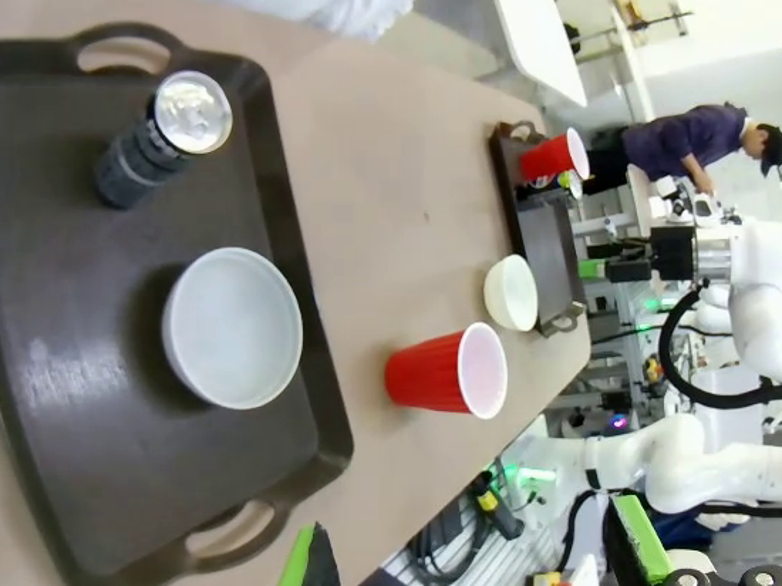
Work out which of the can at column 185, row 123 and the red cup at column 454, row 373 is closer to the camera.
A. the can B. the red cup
A
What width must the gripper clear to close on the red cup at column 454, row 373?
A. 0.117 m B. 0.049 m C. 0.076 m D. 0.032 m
C
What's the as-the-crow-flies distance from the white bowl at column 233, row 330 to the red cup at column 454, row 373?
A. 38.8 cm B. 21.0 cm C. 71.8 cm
B
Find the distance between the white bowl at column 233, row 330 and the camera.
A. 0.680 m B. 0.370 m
B
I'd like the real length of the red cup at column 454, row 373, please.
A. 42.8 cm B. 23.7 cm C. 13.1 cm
C
